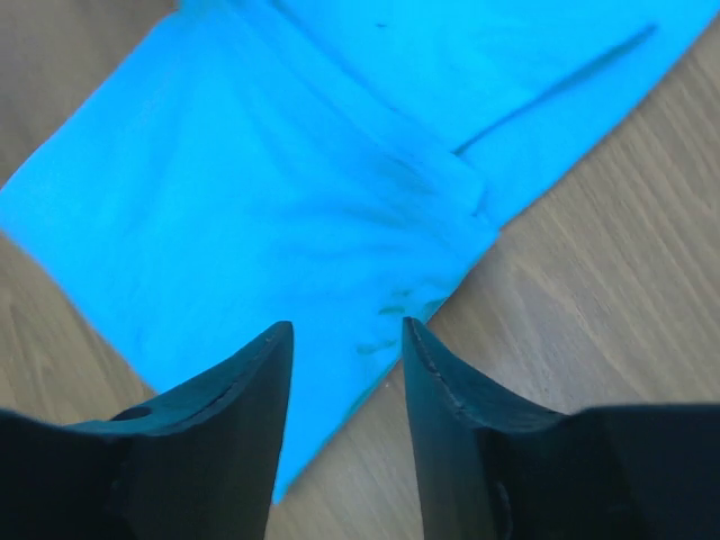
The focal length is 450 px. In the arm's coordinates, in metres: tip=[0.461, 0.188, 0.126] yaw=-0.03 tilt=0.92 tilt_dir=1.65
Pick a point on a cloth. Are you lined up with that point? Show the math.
Cloth: at (304, 162)
Spot straight below the gripper: (375, 315)
Offset right in the picture ~ -0.037 m
Offset up in the picture ~ 0.082 m
Picture right, in the arm's axes = (cos(yaw), sin(yaw)) = (cos(-0.03), sin(-0.03)) = (1.000, -0.030)
Picture up, in the arm's axes = (-sin(yaw), cos(yaw)) = (0.030, 1.000)
Move = offset right * picture right + offset up * picture up = -0.037 * (1.000, -0.030) + 0.082 * (0.030, 1.000) = (-0.035, 0.083) m
New position = tip + move = (0.461, 0.188) + (-0.035, 0.083) = (0.426, 0.271) m
Distance to move = sqrt((-0.035)**2 + 0.083**2) = 0.090 m
Lined up (within 0.02 m)? 0.090 >= 0.02, so no
